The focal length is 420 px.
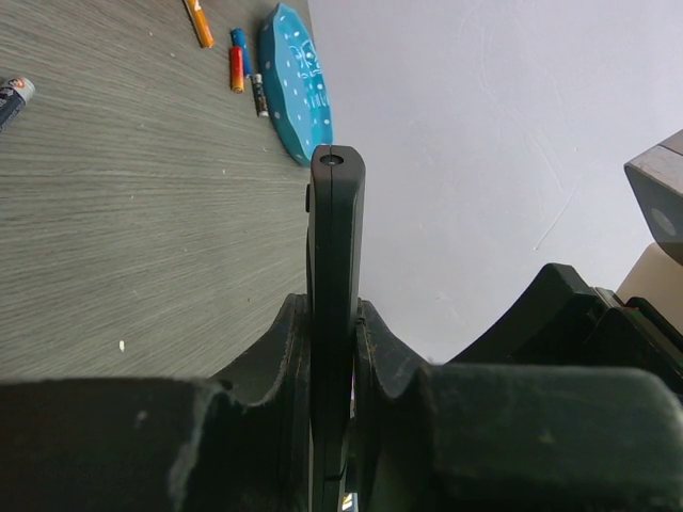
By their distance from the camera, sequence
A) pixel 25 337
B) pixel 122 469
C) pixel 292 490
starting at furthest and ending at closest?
pixel 25 337 > pixel 292 490 > pixel 122 469

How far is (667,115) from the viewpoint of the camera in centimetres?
62.7

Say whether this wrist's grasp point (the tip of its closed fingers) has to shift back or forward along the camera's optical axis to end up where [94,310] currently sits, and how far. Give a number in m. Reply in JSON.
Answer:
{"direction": "forward", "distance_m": 0.054}

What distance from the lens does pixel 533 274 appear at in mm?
707

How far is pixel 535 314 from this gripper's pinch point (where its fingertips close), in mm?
75

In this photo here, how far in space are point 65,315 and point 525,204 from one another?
67.1 cm

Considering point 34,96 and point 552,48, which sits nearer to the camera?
point 34,96

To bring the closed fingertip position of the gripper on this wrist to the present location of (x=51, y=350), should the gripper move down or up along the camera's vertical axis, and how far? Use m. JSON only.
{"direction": "down", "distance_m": 0.022}

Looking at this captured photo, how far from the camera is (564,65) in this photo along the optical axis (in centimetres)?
64.9

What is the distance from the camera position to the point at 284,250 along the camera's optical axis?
44.2 cm

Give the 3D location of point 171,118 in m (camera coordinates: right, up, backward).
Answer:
(-0.117, 0.095, -0.284)

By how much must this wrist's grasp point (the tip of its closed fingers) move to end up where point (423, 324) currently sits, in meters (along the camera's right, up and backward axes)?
(0.149, -0.102, -0.609)

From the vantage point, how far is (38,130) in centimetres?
18.8

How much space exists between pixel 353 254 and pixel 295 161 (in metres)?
0.435

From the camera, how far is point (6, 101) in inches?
6.56

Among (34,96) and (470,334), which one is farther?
(470,334)

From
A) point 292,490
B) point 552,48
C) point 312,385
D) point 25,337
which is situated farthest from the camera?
point 552,48

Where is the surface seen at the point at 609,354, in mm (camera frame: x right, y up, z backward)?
(89, -32, -139)

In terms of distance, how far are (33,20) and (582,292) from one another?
26.2 cm

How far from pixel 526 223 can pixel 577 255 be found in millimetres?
98

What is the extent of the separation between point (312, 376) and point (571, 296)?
96 mm

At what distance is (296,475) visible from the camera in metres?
0.071

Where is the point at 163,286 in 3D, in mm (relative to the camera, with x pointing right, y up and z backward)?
(-109, -17, -254)

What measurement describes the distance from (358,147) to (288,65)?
238 mm

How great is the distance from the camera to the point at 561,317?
0.488ft

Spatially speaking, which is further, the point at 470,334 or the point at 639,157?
the point at 470,334

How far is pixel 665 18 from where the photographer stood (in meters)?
0.610
